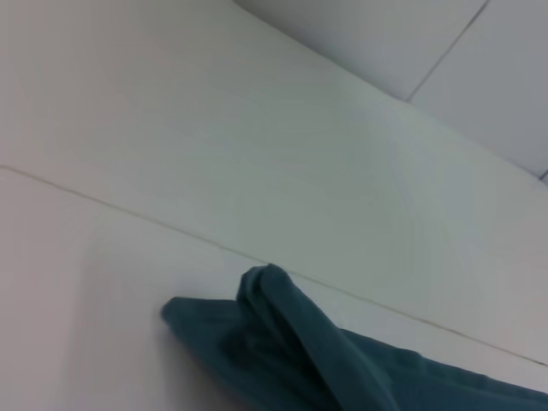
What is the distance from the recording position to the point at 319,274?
1.280 ft

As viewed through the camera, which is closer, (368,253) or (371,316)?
(371,316)

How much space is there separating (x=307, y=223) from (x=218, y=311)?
0.530ft

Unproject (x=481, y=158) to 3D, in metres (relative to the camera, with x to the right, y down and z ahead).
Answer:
(0.390, -0.092, 0.962)

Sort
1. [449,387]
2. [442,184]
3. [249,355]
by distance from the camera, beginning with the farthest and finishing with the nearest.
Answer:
[442,184], [449,387], [249,355]

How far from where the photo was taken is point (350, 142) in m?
0.645

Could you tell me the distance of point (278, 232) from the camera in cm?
40.2

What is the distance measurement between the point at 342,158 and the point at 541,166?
710 mm

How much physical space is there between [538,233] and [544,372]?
1.261 feet

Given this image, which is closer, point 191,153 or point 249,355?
point 249,355

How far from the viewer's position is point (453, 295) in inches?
19.13

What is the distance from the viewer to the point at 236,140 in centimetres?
47.7

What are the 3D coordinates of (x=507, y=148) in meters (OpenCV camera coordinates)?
(0.480, -0.122, 1.059)

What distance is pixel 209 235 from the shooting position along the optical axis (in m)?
0.351

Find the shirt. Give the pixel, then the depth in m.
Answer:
(292, 342), 0.288 m

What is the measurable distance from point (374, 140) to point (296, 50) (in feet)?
0.712

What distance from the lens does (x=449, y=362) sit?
0.399m

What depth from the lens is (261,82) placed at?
628 mm
